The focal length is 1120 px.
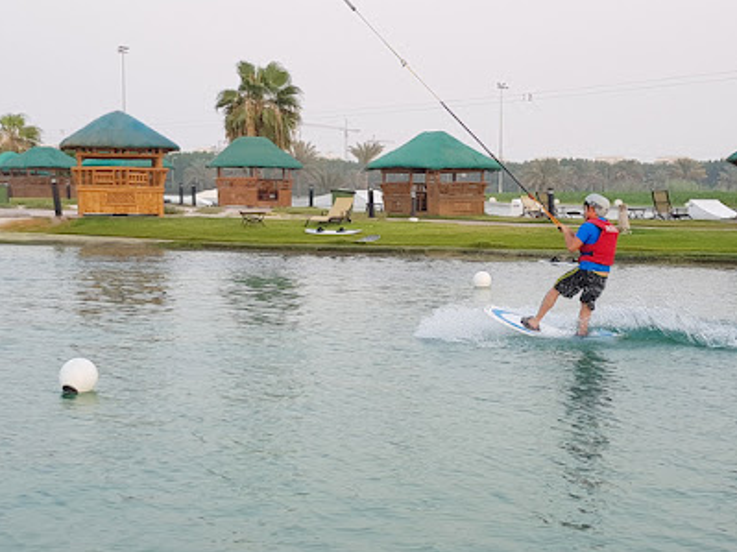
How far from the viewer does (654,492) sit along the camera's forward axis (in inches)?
314

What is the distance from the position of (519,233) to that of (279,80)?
38120mm

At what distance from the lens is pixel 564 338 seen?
50.3 ft

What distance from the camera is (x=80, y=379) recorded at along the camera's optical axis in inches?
433

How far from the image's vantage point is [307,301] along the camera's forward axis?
19.5 metres

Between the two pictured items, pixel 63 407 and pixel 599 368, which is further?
pixel 599 368

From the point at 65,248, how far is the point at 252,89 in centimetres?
3986

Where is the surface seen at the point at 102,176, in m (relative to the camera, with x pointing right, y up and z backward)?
(-10.27, 3.86, -42.90)

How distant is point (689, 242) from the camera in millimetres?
31913

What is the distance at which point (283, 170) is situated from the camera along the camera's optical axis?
65.8 meters

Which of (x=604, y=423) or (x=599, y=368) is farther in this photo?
(x=599, y=368)

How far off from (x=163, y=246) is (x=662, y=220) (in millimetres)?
22400

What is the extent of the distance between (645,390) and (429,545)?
18.9 feet

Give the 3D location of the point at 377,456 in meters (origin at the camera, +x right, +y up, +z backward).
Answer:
(0.07, -1.43, -8.85)

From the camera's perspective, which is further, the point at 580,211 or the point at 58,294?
the point at 580,211

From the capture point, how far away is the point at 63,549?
6.45 metres

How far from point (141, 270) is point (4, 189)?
3577 centimetres

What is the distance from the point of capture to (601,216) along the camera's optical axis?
51.6ft

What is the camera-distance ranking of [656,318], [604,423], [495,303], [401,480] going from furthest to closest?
[495,303]
[656,318]
[604,423]
[401,480]

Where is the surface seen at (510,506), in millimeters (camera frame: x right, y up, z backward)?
(946, -1540, -7542)

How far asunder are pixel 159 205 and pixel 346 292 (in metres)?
24.5

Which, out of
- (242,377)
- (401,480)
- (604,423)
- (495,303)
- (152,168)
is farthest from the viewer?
(152,168)

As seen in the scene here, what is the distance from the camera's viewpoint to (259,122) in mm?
70740
